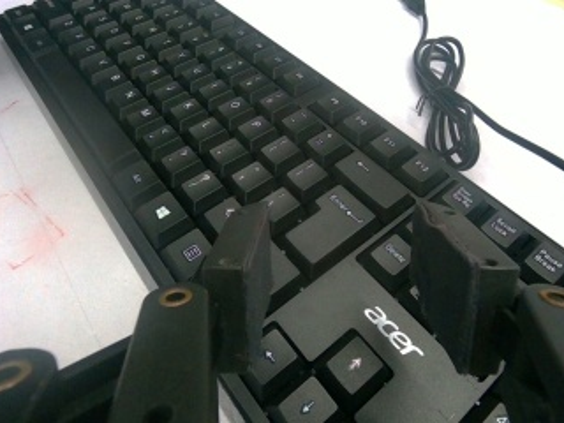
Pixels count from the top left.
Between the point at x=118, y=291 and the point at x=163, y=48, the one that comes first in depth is the point at x=118, y=291.
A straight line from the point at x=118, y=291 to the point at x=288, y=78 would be 13 cm long.
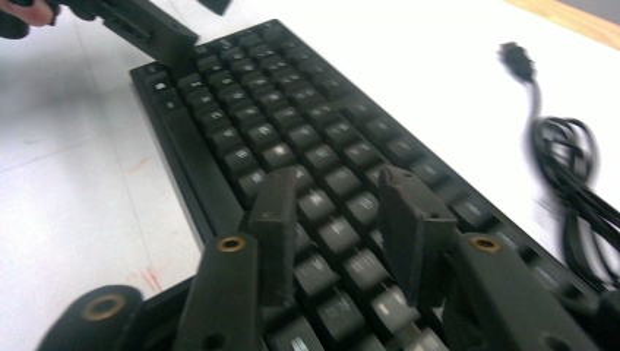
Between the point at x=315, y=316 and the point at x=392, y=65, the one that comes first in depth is the point at x=315, y=316.
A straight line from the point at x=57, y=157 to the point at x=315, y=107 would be 17 cm long.
